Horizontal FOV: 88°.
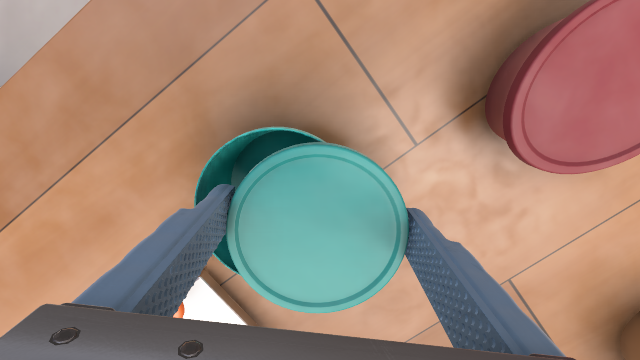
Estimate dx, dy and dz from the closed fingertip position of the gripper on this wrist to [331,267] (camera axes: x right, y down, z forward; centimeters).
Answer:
(0.7, 3.0, -1.1)

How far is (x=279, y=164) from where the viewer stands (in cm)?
17.8

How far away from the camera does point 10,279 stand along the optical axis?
0.271m

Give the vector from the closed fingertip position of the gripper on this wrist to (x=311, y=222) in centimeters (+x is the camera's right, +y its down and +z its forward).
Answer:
(-0.4, 0.3, -1.9)

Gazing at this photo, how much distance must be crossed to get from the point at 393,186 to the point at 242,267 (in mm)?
98

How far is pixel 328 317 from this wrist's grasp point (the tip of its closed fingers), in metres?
0.122

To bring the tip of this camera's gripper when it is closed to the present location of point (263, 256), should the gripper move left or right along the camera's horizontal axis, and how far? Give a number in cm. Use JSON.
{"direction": "left", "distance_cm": 3.2}

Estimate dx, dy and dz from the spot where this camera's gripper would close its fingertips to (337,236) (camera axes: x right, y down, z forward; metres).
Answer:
(0.011, 0.011, -0.016)

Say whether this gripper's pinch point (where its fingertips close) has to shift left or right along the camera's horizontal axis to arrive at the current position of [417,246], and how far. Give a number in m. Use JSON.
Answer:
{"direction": "right", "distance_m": 0.053}

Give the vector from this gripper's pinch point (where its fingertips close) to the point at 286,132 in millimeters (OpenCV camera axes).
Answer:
(-23, -55, 31)

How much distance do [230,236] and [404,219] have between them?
0.099 metres

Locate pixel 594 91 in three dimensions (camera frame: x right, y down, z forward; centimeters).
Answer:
(15.0, -4.8, 18.2)

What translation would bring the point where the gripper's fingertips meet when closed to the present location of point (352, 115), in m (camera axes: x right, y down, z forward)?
(0.024, -0.067, 0.030)

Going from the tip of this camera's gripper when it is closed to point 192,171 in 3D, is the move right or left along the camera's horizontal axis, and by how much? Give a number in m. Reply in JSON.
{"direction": "left", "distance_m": 0.094}

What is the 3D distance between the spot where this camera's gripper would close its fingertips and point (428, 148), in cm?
9.9

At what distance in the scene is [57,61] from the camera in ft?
0.743

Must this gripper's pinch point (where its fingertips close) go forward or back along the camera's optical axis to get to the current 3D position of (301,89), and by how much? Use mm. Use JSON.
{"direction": "forward", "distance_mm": 25}

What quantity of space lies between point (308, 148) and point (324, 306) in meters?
0.097

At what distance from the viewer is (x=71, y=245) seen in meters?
0.263

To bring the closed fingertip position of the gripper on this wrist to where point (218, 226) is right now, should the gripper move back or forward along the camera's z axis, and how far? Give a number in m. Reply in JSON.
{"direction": "back", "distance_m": 0.035}
